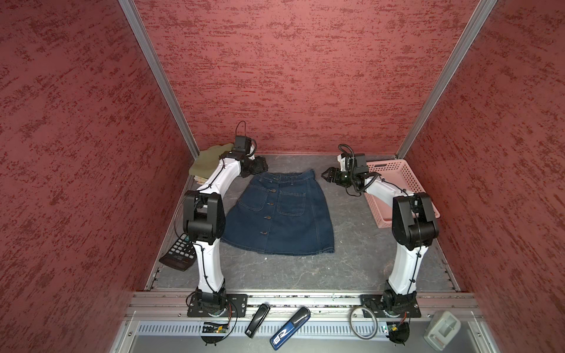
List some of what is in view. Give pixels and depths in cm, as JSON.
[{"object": "floral pastel skirt", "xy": [197, 178], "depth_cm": 109.4}, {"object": "dark blue skirt", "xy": [285, 213], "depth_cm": 98.6}, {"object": "olive green skirt", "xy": [206, 161], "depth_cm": 115.1}]
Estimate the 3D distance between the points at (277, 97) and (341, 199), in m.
0.573
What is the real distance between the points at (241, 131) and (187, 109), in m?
0.279
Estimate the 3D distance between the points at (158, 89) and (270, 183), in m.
0.650
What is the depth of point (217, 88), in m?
0.961
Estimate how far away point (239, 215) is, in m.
0.964
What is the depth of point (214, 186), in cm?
57.9
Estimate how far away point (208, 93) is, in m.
0.981
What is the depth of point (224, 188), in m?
0.611
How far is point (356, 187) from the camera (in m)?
0.743
